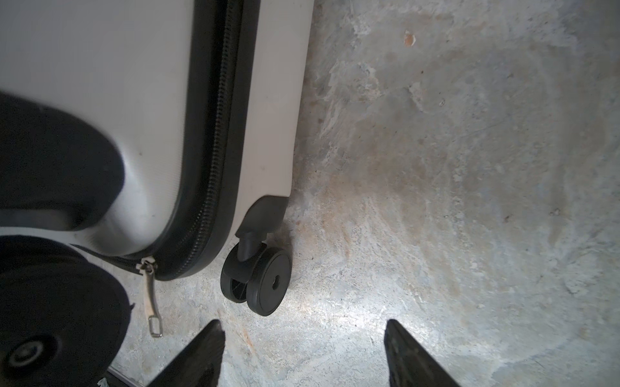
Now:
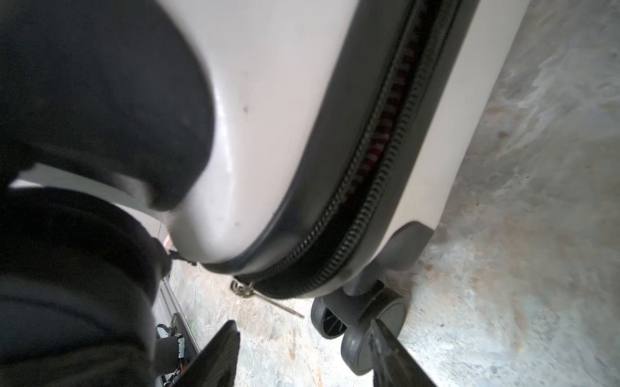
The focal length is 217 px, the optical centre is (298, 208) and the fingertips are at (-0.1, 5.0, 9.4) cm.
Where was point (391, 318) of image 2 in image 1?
[279, 267]
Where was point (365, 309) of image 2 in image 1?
[254, 266]
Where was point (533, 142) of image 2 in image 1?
[335, 124]
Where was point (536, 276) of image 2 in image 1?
[349, 209]
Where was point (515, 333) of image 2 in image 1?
[346, 246]
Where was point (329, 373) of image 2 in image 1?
[253, 328]
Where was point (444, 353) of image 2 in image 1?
[316, 275]
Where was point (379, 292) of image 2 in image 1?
[264, 251]
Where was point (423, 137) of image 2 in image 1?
[244, 130]
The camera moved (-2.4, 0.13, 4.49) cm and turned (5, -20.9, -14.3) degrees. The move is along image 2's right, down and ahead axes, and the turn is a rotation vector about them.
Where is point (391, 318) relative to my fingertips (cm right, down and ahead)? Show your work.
In image 1: (279, 267)
Lens distortion: small
Without the rotation = (279, 267) rotated by (-5, 20.9, 14.3) degrees = (342, 293)
Disparity in x = 342 - 391 = -49 px
Pixels from centre = 342 - 298 = 44 px
Depth = (focal length × move right - pixels from centre × move ahead) / disparity = (217 × (-2.4) - 44 × 4.49) / (-49) = (-520.8 - 197.56) / (-49) = -718.36 / (-49) = 14.7 cm
Right of the camera ≈ 6.3 cm
Down from the camera ≈ 7.0 cm
Offset = (right, down, depth) - fingertips = (6.3, 7.0, 14.7) - (-0.1, 5.0, 9.4) = (6.4, 2.0, 5.3) cm
Between the fingers? no
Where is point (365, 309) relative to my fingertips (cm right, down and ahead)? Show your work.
In image 1: (254, 266)
Lens distortion: small
Without the rotation = (254, 266) rotated by (-5, 20.9, 14.3) degrees = (318, 283)
Disparity in x = 318 - 365 = -47 px
Pixels from centre = 318 - 298 = 20 px
Depth = (focal length × move right - pixels from centre × move ahead) / disparity = (217 × (-2.4) - 20 × 4.49) / (-47) = (-520.8 - 89.8) / (-47) = -610.6 / (-47) = 13.0 cm
Right of the camera ≈ 4.0 cm
Down from the camera ≈ 5.6 cm
Offset = (right, down, depth) - fingertips = (4.0, 5.6, 13.0) - (-0.1, 5.0, 9.4) = (4.1, 0.6, 3.6) cm
Between the fingers? no
